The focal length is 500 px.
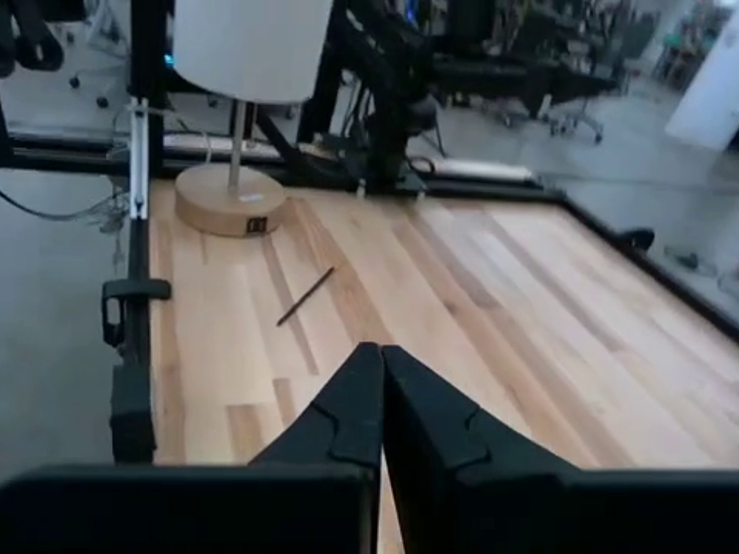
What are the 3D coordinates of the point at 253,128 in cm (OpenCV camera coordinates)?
(-18.5, -23.5, 77.9)

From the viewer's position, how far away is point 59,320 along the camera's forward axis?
1.48 m

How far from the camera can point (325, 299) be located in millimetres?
538

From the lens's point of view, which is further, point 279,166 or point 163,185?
point 279,166

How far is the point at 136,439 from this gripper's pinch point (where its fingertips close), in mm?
270

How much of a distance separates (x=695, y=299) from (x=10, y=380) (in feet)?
5.06

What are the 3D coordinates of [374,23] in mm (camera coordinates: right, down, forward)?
(7, -372, 734)

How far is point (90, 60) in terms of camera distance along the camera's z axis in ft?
11.47

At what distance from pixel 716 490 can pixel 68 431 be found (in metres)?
1.45

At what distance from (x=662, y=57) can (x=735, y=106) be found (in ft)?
2.85

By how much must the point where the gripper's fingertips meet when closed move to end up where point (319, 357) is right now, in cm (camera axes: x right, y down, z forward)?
(-5.0, 5.6, 35.2)

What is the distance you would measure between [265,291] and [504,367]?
260mm

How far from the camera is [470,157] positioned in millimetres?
3922

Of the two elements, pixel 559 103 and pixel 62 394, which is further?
pixel 62 394

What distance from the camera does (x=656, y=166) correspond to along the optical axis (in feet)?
15.56

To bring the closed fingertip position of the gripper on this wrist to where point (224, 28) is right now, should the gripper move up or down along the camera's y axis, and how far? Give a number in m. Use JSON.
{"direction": "up", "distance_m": 0.254}

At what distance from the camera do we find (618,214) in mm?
3519

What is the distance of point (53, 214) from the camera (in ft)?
6.16

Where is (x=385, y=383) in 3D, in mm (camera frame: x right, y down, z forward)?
(3, 18, 86)

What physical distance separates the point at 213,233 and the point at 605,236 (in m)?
0.66

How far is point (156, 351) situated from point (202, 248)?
0.563 feet

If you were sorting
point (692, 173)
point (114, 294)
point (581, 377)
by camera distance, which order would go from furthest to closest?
point (692, 173) → point (581, 377) → point (114, 294)

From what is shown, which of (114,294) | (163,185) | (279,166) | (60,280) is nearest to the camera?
(114,294)

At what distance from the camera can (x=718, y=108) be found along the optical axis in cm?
501.3

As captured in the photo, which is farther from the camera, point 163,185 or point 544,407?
point 163,185

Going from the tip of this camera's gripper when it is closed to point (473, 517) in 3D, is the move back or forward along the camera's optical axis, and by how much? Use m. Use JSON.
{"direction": "back", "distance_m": 0.055}

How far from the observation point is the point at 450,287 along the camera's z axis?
2.049 ft
